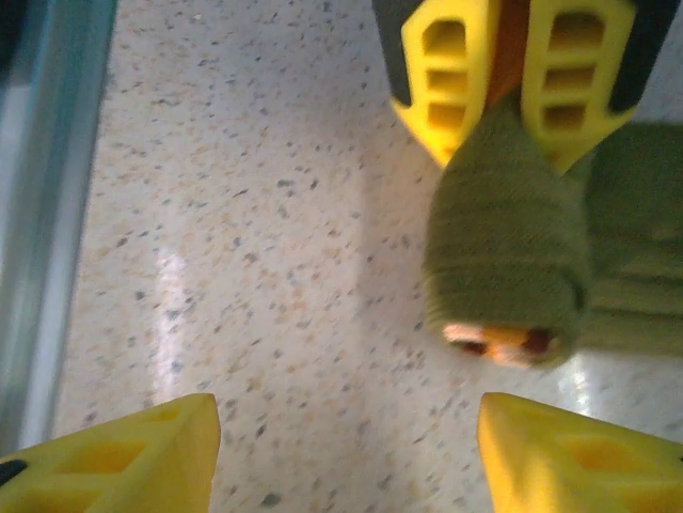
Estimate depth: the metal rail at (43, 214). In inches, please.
It's 5.6 inches away.

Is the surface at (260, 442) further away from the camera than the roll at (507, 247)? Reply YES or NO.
YES

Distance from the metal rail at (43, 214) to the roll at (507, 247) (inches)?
Looks like 5.9 inches.

